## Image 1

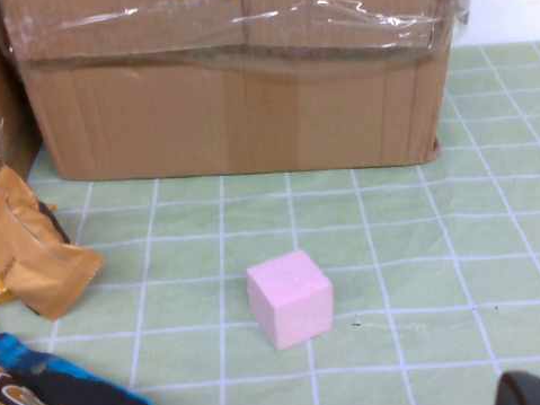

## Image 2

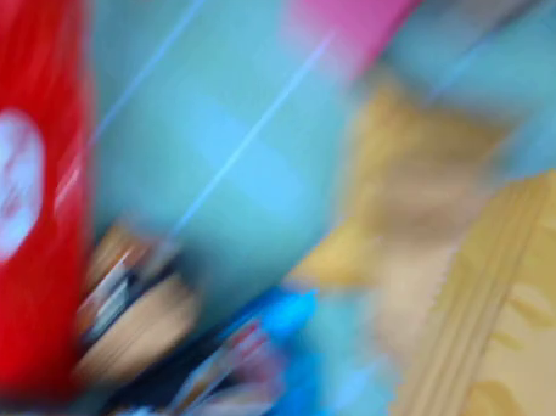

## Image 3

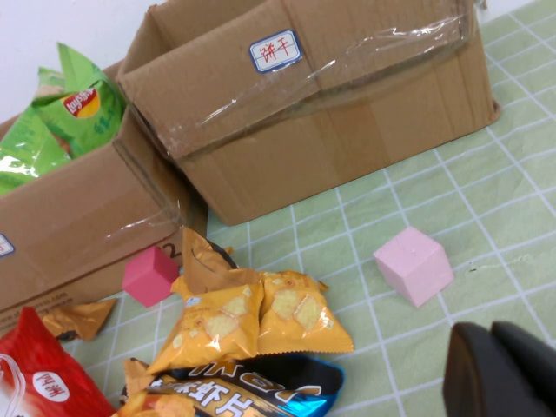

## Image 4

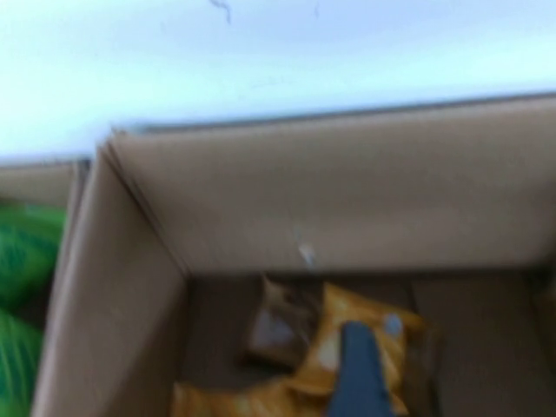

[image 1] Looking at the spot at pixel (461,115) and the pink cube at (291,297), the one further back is the spot at pixel (461,115).
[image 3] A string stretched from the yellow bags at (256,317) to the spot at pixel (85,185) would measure 8.0 in.
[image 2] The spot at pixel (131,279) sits 10.8 in from the camera.
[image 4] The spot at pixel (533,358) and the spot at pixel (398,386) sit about 4.1 in from each other.
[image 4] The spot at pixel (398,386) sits 14.1 in from the camera.
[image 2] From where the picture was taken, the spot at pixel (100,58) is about 12.0 in away.
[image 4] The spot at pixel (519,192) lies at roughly 12.5 in from the camera.
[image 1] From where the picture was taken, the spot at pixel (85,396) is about 13.0 in away.
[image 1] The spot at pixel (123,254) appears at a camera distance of 17.6 in.
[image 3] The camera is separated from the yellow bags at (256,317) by 14.4 in.
